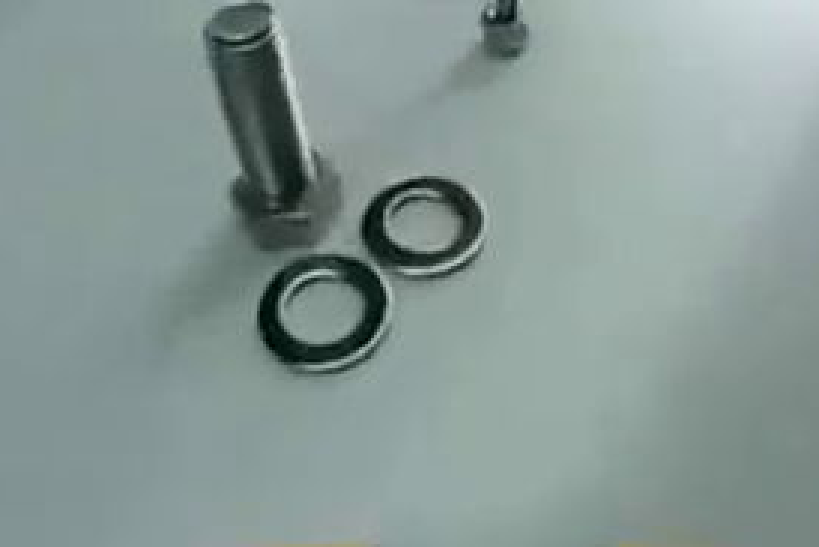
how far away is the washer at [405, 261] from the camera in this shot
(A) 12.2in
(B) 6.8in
(B)
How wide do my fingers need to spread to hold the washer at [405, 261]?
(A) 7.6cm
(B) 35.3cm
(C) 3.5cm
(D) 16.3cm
(C)
